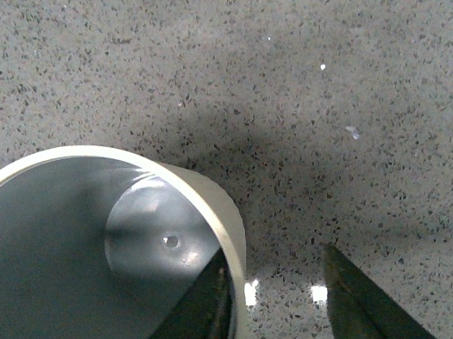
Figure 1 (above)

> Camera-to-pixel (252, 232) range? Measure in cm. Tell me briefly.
About 17.7 cm from the camera.
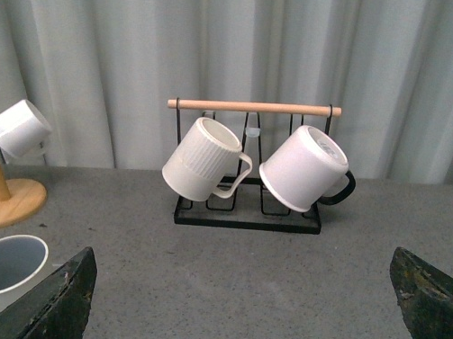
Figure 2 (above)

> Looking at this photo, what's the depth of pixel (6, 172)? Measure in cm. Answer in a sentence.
It's 68.0 cm away.
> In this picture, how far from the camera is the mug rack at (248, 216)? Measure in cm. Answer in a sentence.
The depth is 57.3 cm.
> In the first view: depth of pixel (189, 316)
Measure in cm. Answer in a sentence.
I'd estimate 6.9 cm.
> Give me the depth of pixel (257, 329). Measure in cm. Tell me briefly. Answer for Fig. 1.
17.3 cm from the camera.
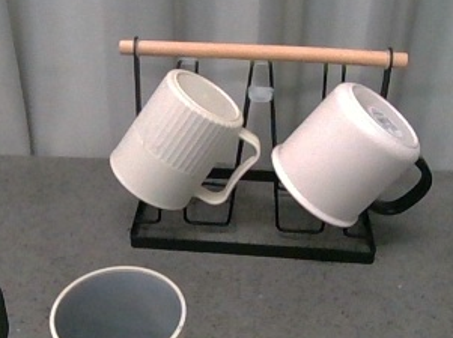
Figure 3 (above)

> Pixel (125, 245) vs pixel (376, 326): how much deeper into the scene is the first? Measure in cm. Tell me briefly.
Approximately 7.8 cm.
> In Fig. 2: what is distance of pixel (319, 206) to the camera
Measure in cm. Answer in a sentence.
Its depth is about 61.2 cm.
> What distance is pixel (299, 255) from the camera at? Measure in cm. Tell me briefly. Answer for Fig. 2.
50.6 cm, roughly.
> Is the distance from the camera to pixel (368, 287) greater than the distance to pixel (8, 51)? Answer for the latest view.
no
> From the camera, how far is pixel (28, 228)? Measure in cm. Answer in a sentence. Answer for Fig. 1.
The camera is 11.3 cm from pixel (28, 228).
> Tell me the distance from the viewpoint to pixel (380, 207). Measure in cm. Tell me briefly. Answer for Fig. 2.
Roughly 61.5 cm from the viewpoint.
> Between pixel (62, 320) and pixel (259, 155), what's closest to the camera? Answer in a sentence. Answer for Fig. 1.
Pixel (62, 320) is nearer.
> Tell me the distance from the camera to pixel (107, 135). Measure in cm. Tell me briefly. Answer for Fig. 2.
Roughly 67.7 cm.
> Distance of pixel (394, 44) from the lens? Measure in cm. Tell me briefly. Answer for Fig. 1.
Approximately 17.5 cm.
